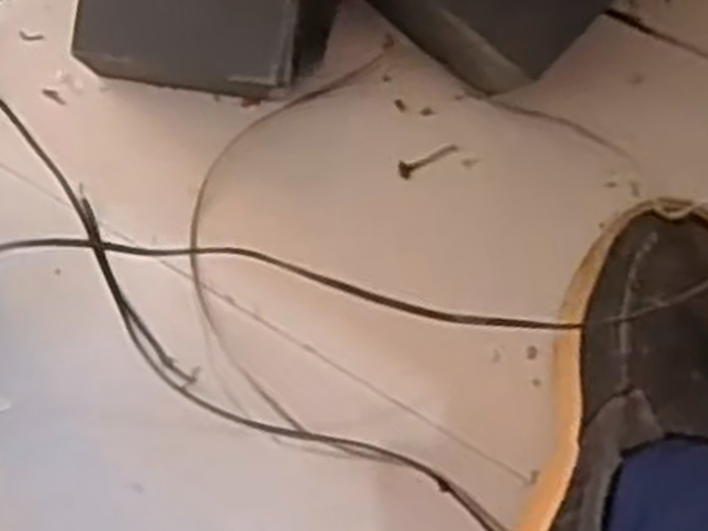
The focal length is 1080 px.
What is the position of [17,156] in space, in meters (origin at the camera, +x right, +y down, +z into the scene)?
(-0.206, -0.067, 0.646)

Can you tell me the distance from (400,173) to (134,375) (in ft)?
0.669

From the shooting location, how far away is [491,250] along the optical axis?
0.690 metres

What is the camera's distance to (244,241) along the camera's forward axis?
2.192 feet

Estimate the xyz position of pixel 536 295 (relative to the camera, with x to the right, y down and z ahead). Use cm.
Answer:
(10.2, 1.7, 69.1)

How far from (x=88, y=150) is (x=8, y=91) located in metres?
0.063

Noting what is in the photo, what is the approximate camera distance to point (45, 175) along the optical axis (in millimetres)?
648

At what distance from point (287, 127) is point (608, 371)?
224mm

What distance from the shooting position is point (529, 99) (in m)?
0.683

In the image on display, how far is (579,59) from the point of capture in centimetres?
68.1

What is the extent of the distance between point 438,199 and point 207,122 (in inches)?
5.75

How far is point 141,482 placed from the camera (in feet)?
2.224

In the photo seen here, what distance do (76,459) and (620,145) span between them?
1.235ft

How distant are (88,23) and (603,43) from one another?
0.307 m

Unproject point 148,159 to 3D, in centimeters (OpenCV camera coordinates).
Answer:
(-12.5, -6.5, 65.5)

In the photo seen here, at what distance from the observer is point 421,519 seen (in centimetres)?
69.8

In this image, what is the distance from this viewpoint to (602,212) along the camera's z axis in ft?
2.272

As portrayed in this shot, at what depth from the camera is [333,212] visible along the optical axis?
0.674m
